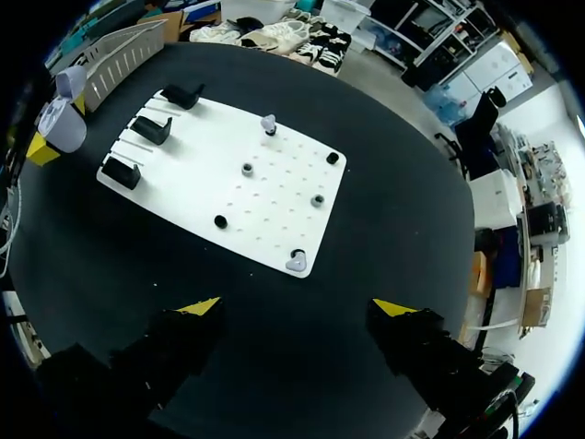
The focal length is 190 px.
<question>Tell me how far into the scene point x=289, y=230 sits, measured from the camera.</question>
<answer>0.195 m</answer>
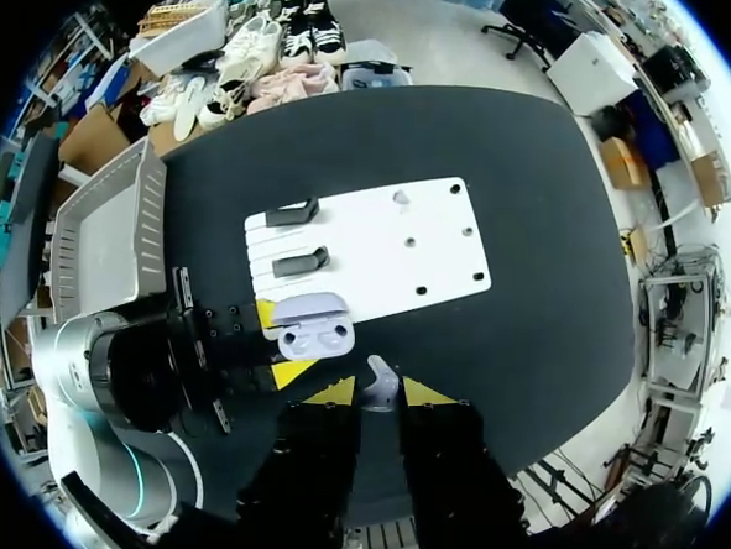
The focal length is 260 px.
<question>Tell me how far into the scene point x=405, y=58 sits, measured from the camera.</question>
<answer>1.206 m</answer>
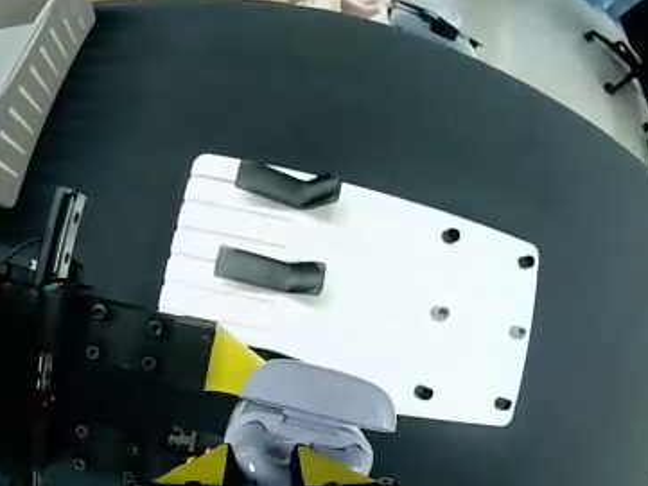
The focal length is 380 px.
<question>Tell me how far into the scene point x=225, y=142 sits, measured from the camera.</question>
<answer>0.281 m</answer>
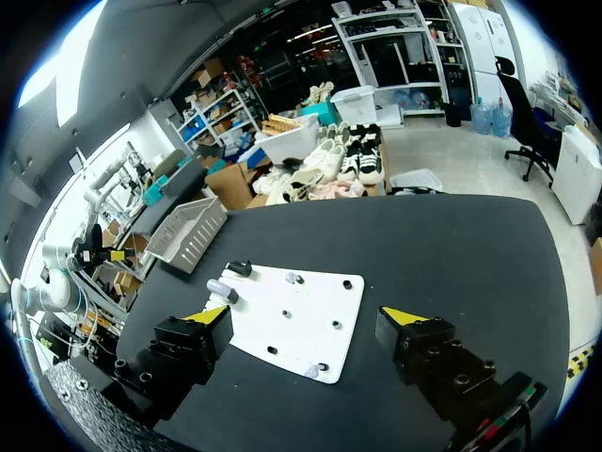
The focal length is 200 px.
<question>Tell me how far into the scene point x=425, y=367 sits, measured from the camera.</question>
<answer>0.048 m</answer>
